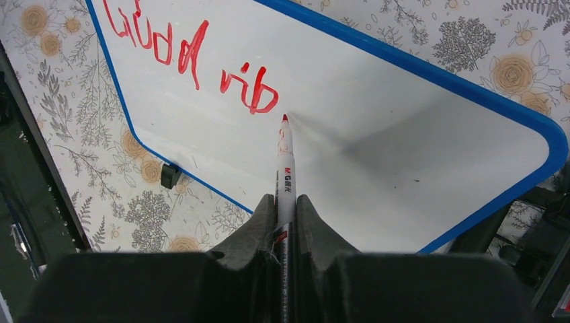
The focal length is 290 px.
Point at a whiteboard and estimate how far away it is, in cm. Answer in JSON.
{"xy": [422, 151], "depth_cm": 15.5}
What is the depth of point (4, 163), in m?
0.376
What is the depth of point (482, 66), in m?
0.305
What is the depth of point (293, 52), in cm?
15.5
